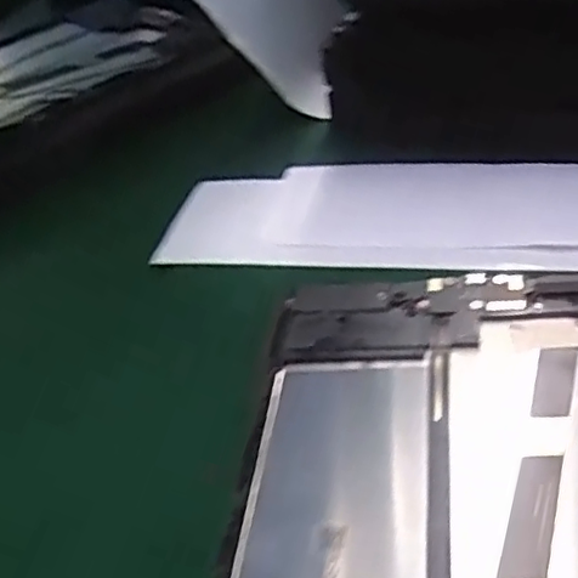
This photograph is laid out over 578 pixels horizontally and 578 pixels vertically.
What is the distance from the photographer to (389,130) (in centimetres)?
44.1

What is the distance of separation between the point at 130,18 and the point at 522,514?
499 millimetres

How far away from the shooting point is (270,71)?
42.5cm

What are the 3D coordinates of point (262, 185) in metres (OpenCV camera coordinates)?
(-0.010, -0.052, 0.413)

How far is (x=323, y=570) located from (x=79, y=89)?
0.388m

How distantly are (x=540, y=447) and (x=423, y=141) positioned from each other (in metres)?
0.254

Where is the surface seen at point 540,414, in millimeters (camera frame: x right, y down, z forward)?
(82, 41, 231)

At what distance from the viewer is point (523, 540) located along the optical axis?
195 millimetres

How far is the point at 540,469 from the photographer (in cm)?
21.2

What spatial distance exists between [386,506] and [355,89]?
0.276 meters

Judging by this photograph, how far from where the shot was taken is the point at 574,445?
21.8 centimetres

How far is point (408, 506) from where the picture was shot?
0.205 metres

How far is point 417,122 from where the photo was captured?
1.391 feet

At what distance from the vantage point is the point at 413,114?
42.1 centimetres

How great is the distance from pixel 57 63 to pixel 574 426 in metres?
0.439

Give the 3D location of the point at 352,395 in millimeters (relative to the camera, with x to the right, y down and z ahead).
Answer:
(23, 37, 253)

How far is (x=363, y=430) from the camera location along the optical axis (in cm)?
23.8
